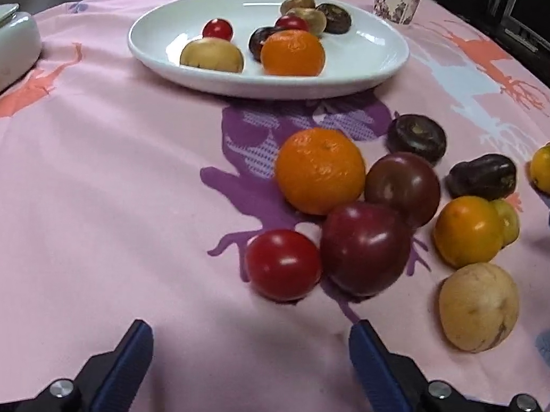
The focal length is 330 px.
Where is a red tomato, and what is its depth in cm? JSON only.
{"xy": [283, 265], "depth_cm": 12.5}
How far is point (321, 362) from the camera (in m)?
0.126
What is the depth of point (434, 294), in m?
0.142
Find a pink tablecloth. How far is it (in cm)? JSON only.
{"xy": [48, 198], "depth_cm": 16.7}
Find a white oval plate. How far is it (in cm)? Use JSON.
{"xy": [362, 55], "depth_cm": 26.8}
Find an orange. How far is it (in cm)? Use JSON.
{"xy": [293, 53], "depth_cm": 19.8}
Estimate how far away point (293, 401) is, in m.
0.117
